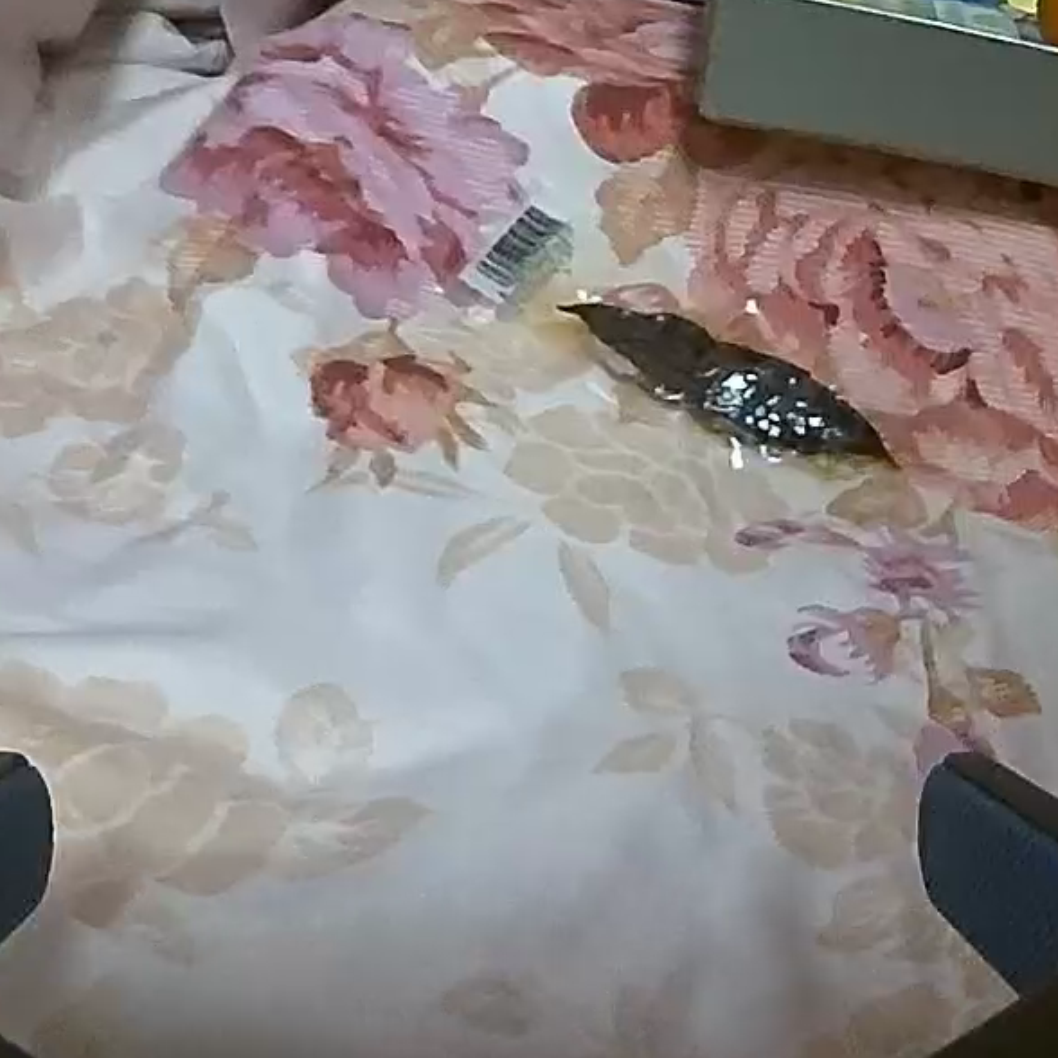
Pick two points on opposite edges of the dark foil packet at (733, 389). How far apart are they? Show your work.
True span ≈ 8.7 cm
Edges: (575, 319), (888, 458)
Span in the image = √((888 - 575)² + (458 - 319)²) = 342 px
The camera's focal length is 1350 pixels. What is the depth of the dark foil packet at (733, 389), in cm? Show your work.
Depth = focal length × true span / span in the image = 1350 × 8.7 / 342 = 34.3 cm
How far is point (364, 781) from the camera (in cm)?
22.1
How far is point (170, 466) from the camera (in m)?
0.298
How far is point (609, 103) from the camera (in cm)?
36.2
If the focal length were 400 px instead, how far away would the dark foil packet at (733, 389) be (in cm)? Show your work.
Depth = focal length × true span / span in the image = 400 × 8.7 / 342 = 10.2 cm
